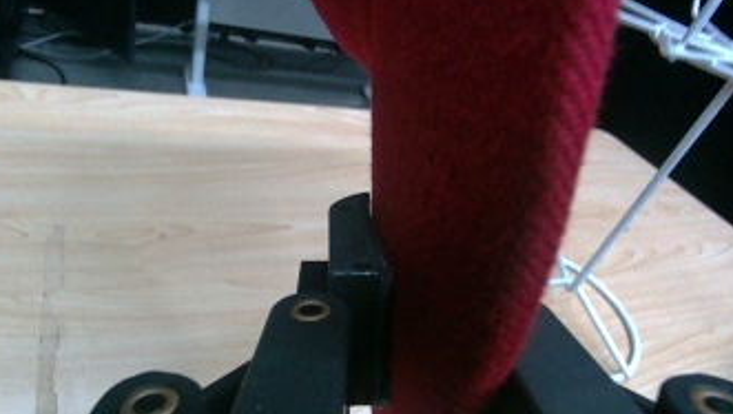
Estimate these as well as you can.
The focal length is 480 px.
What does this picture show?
A close-up view of a black gripper holding red ribbed fabric over a wooden table, with a white wire stand to the right.

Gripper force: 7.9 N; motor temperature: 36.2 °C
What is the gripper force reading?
The gripper force reading is 7.9 N.

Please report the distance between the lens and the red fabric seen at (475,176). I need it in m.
0.06

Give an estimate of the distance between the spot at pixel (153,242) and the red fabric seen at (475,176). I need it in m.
0.29

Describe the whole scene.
A black gripper holds a piece of dark red fabric above a light wood-grain tabletop. A white wire stand is on the right side of the table. Behind the table, the background is dark, with some cables and a pale metal leg in view.

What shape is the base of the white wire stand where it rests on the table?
A rounded loop

